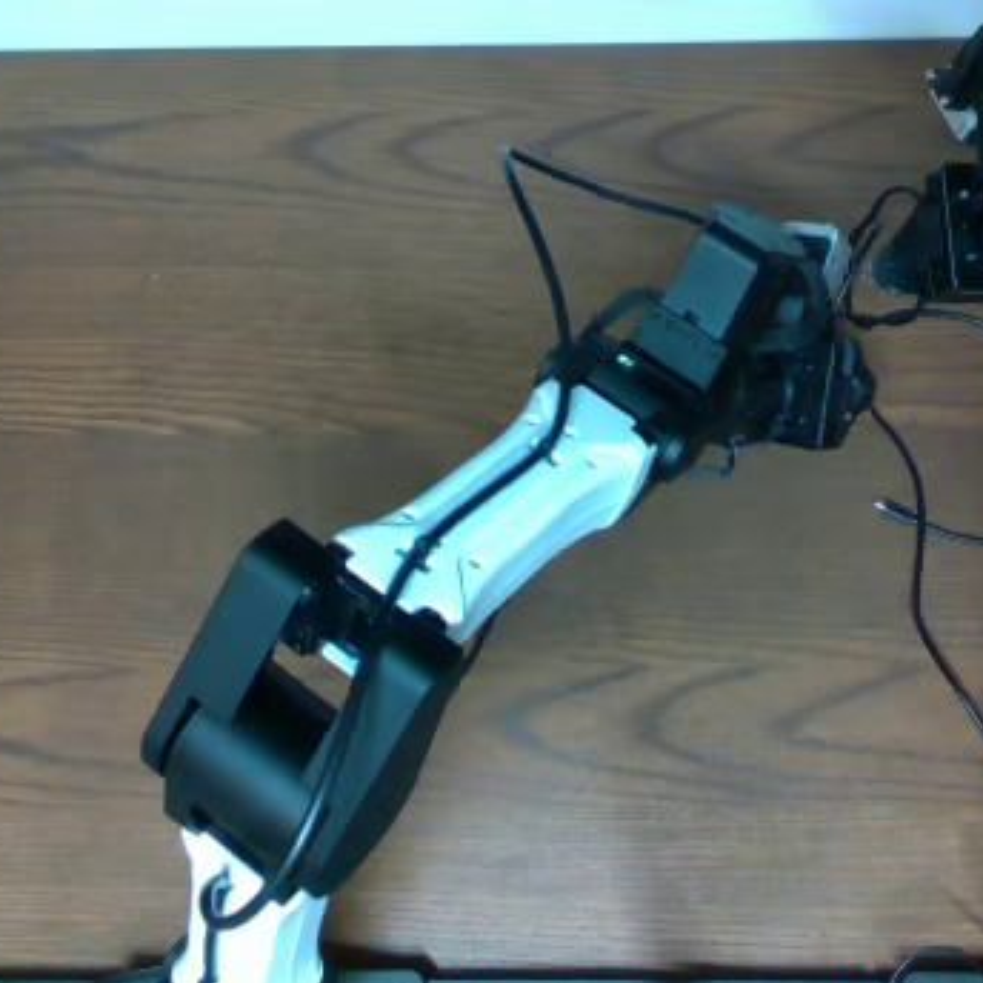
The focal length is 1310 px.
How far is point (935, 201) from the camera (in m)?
0.668
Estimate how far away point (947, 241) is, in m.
0.663
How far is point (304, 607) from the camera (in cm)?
51.5
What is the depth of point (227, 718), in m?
0.492
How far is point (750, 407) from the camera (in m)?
0.731
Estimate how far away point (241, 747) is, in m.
0.496
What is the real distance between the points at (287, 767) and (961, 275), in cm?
41.4
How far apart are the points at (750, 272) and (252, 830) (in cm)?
35.0
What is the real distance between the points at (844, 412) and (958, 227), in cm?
14.1
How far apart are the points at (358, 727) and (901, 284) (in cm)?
44.1
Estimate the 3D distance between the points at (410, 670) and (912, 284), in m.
0.418
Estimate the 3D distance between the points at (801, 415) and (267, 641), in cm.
39.0
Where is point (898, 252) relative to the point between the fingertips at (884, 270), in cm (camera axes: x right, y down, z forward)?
0.3, -0.6, -2.2
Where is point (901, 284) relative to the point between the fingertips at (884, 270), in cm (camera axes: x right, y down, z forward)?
0.4, 1.2, -2.2
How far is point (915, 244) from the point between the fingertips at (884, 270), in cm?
3.1
